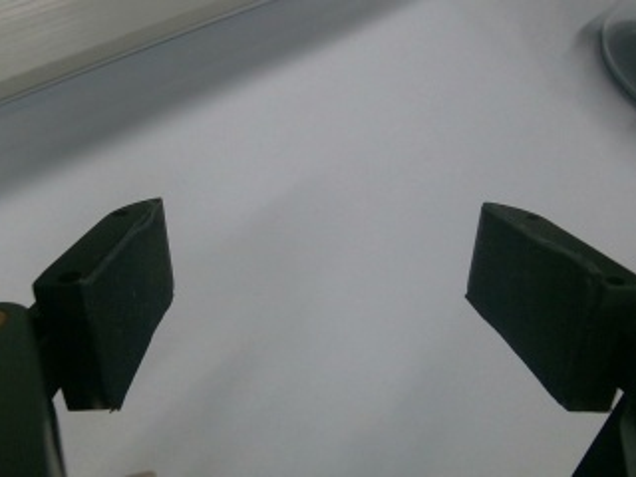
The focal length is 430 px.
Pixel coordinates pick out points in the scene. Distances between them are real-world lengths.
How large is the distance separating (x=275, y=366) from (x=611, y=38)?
1.184ft

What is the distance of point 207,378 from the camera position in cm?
16.7

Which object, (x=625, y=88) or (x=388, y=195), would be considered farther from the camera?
(x=625, y=88)

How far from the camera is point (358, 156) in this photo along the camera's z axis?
9.40 inches

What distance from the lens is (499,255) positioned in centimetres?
9.9

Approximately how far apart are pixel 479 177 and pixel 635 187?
11.1 centimetres

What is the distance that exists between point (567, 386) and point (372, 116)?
0.655 ft

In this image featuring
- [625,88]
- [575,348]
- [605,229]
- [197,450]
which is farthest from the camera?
[625,88]

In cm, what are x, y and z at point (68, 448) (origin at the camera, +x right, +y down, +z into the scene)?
(-8.7, 7.4, 14.4)

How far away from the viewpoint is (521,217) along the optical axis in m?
0.10

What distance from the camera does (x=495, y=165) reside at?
0.26m

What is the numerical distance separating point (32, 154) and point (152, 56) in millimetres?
85

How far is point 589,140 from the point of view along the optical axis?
29.3 centimetres

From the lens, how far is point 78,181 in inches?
7.43

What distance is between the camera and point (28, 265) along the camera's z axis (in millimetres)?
167

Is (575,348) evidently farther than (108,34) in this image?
No

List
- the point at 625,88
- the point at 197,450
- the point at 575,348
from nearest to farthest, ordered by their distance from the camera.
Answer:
the point at 575,348 < the point at 197,450 < the point at 625,88

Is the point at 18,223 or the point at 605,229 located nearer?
the point at 18,223

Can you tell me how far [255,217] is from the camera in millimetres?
205

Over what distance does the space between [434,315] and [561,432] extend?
0.244 ft

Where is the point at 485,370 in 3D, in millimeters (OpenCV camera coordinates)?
(77, 61, 202)

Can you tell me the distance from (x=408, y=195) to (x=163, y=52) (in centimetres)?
15.7

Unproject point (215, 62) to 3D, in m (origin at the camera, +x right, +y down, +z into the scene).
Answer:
(-0.059, -0.101, 0.241)
